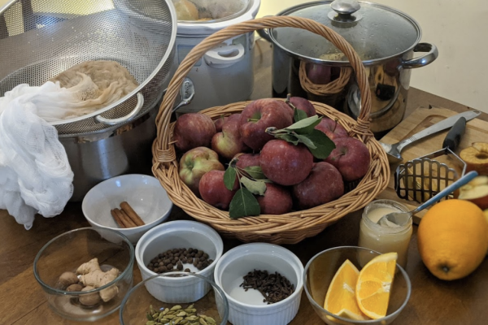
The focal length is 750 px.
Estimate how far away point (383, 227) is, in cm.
81.3
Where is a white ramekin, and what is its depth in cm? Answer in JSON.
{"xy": [179, 241], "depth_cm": 86.5}
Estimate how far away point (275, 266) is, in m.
0.829
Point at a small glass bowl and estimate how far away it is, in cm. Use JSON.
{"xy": [77, 256], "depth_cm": 85.4}
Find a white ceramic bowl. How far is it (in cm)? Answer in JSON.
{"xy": [132, 194], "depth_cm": 94.2}
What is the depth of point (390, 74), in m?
0.967
